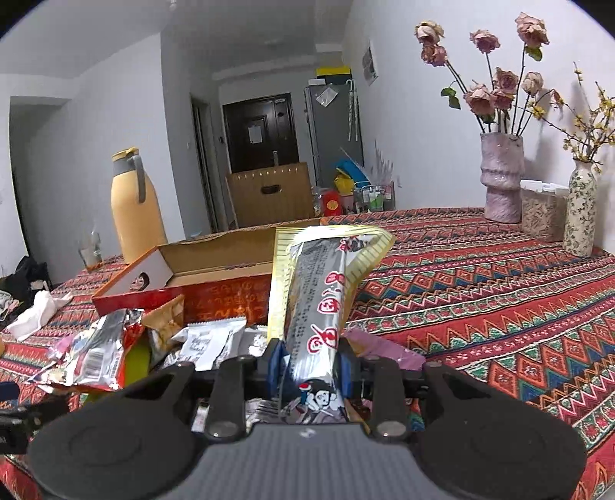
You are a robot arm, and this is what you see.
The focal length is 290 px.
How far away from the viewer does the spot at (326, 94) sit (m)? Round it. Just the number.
2.7
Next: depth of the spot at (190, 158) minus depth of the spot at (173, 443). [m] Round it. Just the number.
3.0
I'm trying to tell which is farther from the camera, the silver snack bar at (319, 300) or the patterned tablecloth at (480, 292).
patterned tablecloth
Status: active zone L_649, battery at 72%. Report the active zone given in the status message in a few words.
Zone L_649.
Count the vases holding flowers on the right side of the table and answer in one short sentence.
There are two vases holding flowers.
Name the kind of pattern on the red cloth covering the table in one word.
Geometric
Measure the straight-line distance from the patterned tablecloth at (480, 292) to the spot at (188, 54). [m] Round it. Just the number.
4.3
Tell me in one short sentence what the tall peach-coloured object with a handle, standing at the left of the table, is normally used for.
It looks like a jug or flask, normally used for holding and pouring drinks.
